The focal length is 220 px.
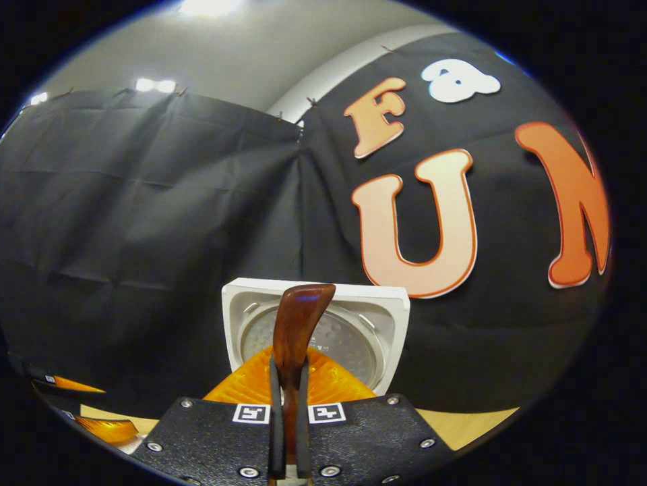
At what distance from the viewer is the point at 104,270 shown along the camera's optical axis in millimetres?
397

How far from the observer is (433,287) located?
352mm

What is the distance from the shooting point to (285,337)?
100mm

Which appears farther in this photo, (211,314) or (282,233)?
(282,233)

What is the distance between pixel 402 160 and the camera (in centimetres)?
43.1

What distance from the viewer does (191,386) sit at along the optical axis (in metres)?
0.468

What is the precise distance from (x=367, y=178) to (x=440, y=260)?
297mm

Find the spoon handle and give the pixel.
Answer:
(299,320)

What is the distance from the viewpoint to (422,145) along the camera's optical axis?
0.397 m

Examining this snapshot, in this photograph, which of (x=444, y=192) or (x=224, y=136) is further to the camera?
(x=224, y=136)

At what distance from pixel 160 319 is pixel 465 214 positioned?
86.3cm

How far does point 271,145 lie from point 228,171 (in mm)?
284

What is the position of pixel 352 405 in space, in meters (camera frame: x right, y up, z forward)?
(0.015, -0.073, 0.063)

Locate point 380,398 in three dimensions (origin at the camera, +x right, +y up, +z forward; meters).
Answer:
(0.028, -0.073, 0.066)

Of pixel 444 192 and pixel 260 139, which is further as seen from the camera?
pixel 260 139

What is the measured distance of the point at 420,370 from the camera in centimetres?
31.9

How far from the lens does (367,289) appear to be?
225 mm

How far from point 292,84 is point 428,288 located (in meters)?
2.150
